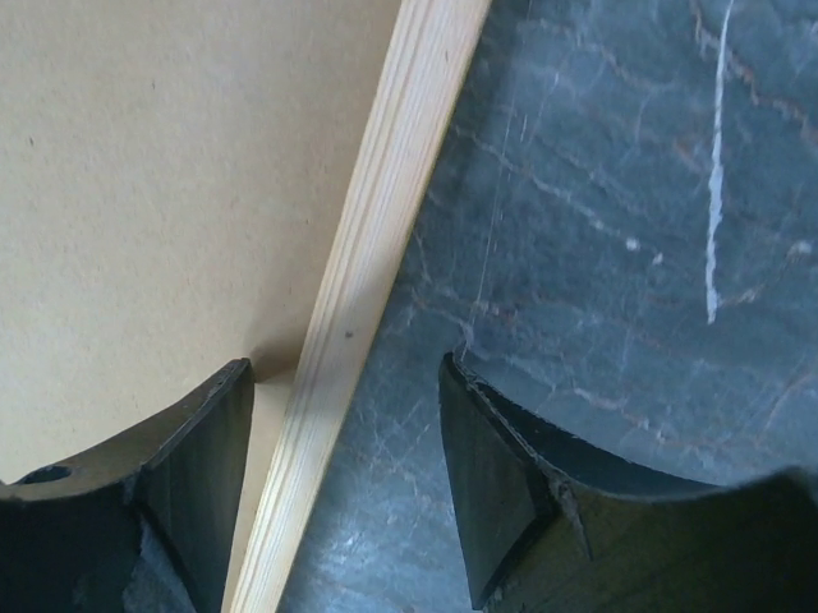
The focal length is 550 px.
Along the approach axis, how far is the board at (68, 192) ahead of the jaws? About 1.4 in.
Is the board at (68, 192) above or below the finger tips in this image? Above.
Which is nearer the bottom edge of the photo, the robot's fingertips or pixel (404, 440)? Pixel (404, 440).
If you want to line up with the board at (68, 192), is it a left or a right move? Left.
